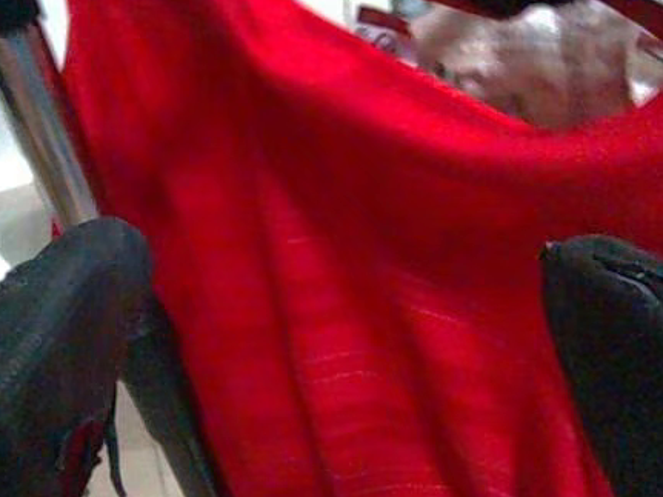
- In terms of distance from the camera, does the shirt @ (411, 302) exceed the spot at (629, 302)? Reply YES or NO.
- YES
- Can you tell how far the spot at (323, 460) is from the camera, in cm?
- 31.5 centimeters
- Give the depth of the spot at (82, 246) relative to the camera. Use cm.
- 8.0 centimeters
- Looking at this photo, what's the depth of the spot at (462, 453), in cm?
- 29.3 centimeters
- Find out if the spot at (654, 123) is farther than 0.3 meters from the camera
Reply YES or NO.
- NO
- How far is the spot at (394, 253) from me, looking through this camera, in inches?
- 9.9 inches
